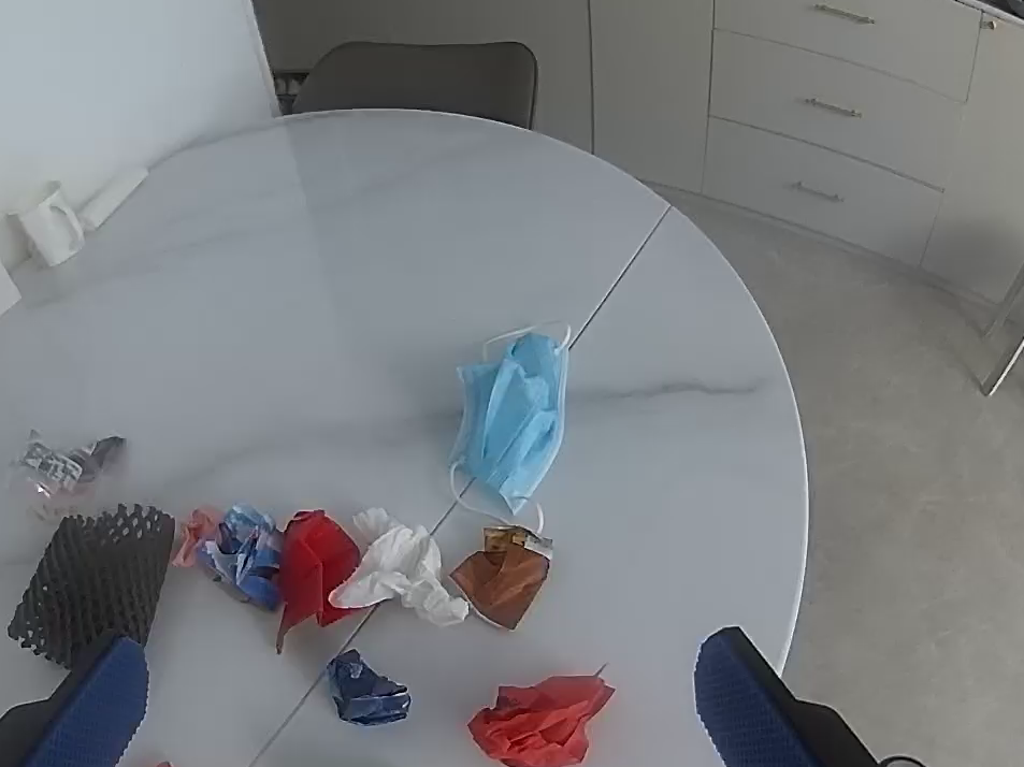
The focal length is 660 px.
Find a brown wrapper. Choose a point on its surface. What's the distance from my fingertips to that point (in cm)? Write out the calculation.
Where the fingertips would meet: at (427, 630), depth ~ 12.9 cm
Brown wrapper: at (501, 584), depth ~ 39.0 cm
Forward = object depth - fingertip depth = 39.0 - 12.9 = 26.1 cm
Right of the fingertips ~ 4.6 cm
Down from the fingertips ~ 4.5 cm
Straight-line distance = sqrt(forward**2 + right**2 + down**2) = sqrt(26.1**2 + 4.6**2 + 4.5**2) = 26.9 cm
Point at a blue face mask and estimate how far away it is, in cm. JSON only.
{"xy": [514, 423], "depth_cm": 43.9}
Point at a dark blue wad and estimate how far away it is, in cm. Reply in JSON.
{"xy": [365, 689], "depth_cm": 35.5}
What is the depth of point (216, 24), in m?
0.928
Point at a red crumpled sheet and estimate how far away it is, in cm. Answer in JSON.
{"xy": [541, 719], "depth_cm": 29.6}
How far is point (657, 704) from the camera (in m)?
0.339
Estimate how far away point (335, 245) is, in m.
0.677
